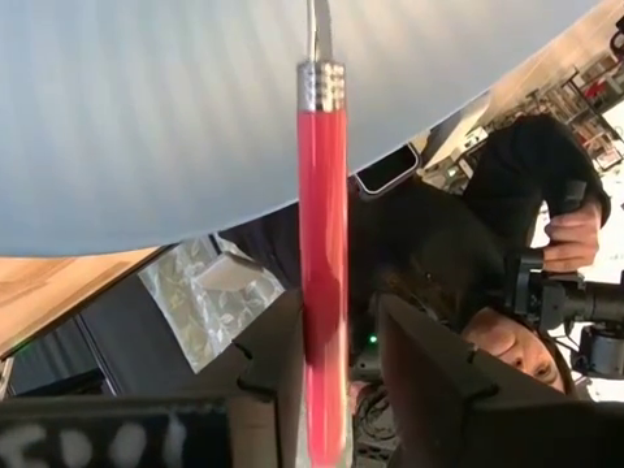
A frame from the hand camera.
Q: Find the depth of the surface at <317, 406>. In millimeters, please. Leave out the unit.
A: 105
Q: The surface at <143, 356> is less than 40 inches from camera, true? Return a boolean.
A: false
